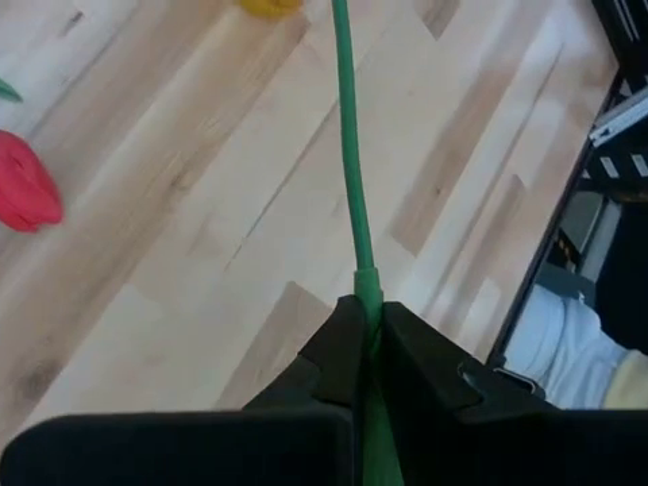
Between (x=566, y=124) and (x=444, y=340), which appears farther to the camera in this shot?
(x=566, y=124)

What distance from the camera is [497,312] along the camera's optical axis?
42.7 cm

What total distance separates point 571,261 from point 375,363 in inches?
90.56

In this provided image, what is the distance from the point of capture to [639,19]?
0.502 m

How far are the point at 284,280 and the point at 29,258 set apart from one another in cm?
14.4

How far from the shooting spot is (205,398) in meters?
0.273

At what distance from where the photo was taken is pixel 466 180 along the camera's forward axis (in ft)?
1.267

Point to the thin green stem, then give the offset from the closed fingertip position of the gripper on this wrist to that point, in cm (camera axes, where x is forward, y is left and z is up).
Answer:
(365, 276), offset (-0.2, 0.2, 1.2)

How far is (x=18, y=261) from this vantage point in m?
0.214

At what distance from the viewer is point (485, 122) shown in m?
0.393

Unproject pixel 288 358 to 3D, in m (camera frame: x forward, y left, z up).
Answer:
(0.302, 0.025, -0.080)

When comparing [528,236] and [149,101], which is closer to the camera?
[149,101]

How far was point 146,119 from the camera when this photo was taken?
24.0cm

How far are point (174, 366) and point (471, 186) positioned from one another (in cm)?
28.5

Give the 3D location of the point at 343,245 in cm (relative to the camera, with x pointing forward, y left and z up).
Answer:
(32.0, -1.5, -0.2)

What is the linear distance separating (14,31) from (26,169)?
69 mm

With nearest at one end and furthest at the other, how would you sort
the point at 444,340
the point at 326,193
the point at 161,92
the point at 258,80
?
the point at 444,340 → the point at 161,92 → the point at 258,80 → the point at 326,193

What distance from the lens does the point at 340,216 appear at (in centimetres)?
31.6
